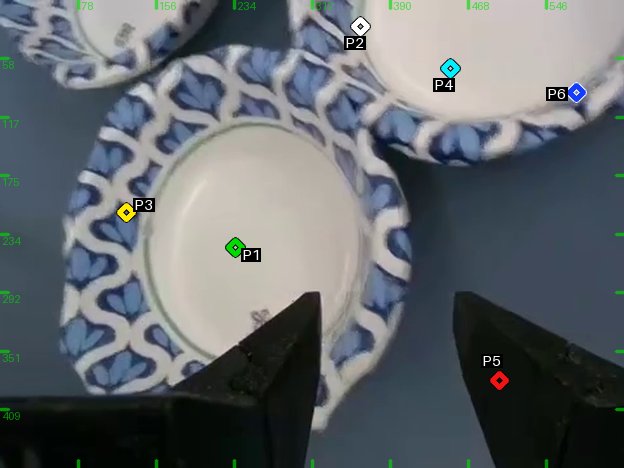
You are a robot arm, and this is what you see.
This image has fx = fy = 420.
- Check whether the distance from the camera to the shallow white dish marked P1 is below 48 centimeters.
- yes
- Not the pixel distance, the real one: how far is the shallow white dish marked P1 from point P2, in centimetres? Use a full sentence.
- The distance separating the shallow white dish marked P1 and point P2 is roughly 14.2 centimeters.
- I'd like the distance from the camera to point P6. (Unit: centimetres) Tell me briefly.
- The depth of point P6 is 18.3 centimeters.
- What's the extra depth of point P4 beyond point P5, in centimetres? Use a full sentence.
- Subtracting the depth of point P5 from that of point P4 gives 14.1 centimeters.
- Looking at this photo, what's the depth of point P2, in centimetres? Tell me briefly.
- Point P2 appears at a camera distance of 23.4 centimeters.
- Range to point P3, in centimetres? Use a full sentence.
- The image puts point P3 at a depth of 25.0 centimeters.
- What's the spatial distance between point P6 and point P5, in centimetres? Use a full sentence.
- The straight-line distance between point P6 and point P5 is 16.5 centimeters.
